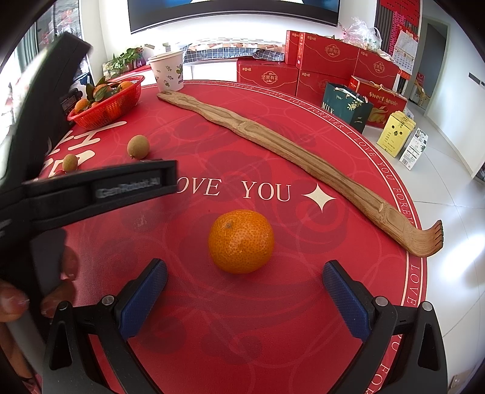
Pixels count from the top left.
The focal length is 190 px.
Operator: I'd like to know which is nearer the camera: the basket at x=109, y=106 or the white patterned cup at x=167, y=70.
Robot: The basket is the nearer one.
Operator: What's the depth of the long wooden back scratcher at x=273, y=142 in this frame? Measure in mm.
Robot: 177 millimeters from the camera.
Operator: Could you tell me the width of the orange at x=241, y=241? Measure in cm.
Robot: About 3.6 centimeters.
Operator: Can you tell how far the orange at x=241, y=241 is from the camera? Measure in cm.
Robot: Somewhere near 9.2 centimeters.
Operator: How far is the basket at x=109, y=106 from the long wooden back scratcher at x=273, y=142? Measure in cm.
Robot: Straight line: 26.6 centimeters.
